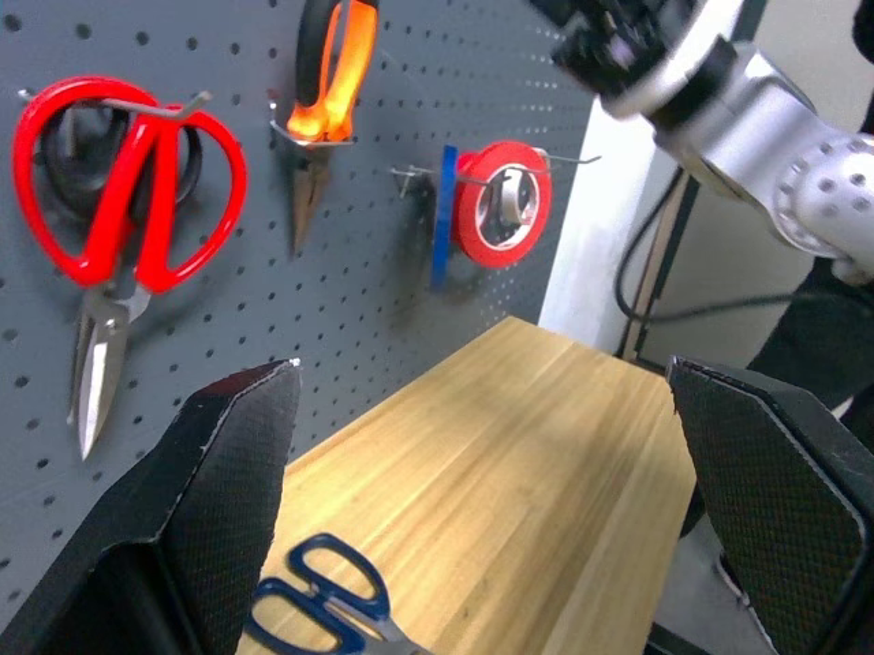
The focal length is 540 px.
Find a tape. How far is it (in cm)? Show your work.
Location: (526, 214)
Endpoints: (502, 142), (502, 266)
Size in pixels = 266 - 142 = 124 px
Real size ≈ 11.6 cm
Depth = focal length × real size / size in pixels = 540 × 11.6 / 124 = 50.5 cm
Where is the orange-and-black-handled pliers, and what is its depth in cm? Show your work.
Location: (325, 98)
Endpoints: (297, 66), (365, 75)
Size in pixels = √((365 - 297)² + (75 - 66)²) = 69 px
Real size ≈ 3.5 cm
Depth = focal length × real size / size in pixels = 540 × 3.5 / 69 = 27.4 cm
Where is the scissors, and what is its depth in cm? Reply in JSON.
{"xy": [329, 603], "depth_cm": 33.1}
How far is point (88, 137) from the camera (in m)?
0.211
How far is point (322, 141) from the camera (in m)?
0.299
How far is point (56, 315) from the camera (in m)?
0.233
